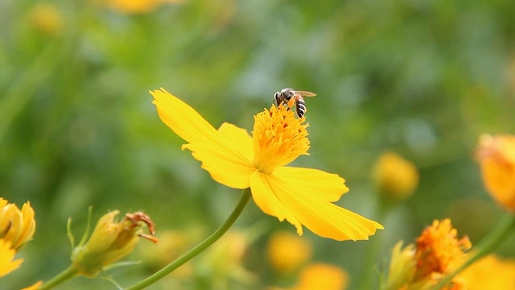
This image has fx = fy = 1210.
What's the distance from my viewpoint to the point at (311, 186)?
Approximately 256 mm.
For this image, determine the depth of the yellow petal at (320, 212).
It's about 241 mm away.
Could you estimate how far the flower disc florets at (278, 138) is from the camera?
263 mm.
